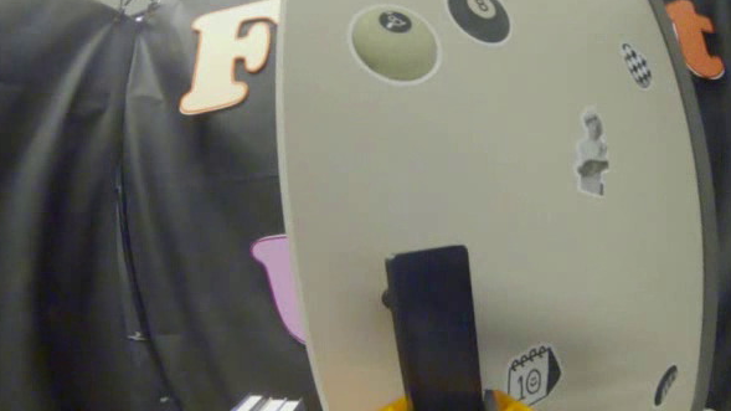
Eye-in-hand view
(1) Guess how far point [289, 342] is from the lens.
Solution: 32.5 inches
(2) How far from the camera would you say point [255, 75] is?
Solution: 34.8 inches
(3) which one closer to camera, point [127, 116] or point [551, 116]?
Solution: point [551, 116]
(4) So how far away from us is point [245, 312] in this picture?
Solution: 33.2 inches
(5) How far is point [289, 342] to point [127, 116]?
Solution: 29.9 inches
(6) Which of point [614, 116] or point [190, 227] is the shorter distance from the camera?
Solution: point [614, 116]
